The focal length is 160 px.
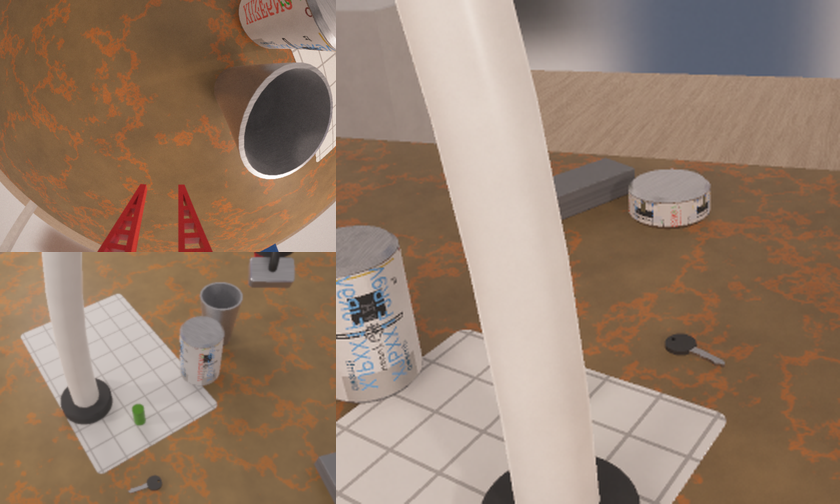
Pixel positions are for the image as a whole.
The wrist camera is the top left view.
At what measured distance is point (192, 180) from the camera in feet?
0.752

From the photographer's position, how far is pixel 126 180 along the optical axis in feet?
0.774

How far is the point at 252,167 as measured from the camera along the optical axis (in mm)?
82

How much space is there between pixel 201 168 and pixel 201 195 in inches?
2.45

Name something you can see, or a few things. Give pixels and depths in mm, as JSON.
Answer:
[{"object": "can", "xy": [302, 24], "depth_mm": 56}, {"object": "cup", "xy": [275, 114], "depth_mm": 126}]

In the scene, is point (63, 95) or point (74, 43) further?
point (63, 95)

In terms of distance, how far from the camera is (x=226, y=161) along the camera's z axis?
0.212 m

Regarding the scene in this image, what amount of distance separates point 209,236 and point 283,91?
36.2 cm

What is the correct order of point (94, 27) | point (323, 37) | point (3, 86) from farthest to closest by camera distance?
point (3, 86) > point (94, 27) > point (323, 37)

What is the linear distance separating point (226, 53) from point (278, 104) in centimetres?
7.8

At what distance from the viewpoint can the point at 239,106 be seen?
7.7cm

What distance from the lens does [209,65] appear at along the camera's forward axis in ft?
0.525

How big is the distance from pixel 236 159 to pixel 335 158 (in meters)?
0.285

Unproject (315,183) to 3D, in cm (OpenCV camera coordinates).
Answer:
(34.9, 13.9, 23.7)

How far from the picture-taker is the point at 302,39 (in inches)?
2.71

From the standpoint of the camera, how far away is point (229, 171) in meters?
0.219

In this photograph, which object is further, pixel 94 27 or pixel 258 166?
pixel 94 27

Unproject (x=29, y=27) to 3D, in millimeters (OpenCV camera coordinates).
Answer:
(-211, -145, 138)
